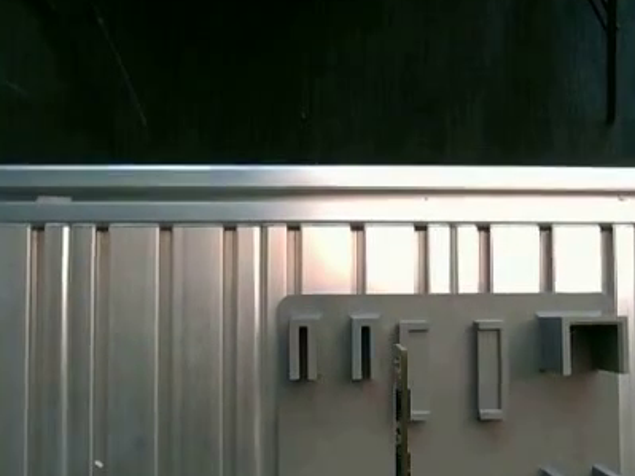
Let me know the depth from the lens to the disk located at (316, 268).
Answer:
Not found
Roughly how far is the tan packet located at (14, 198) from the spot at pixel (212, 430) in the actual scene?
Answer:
No tan packet in this image
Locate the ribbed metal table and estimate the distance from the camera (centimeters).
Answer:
(93, 378), 38.9 cm
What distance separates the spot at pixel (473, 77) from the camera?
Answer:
127.4 cm
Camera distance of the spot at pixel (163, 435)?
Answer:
38.3 cm
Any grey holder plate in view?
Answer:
Yep
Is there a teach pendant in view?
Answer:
Nope
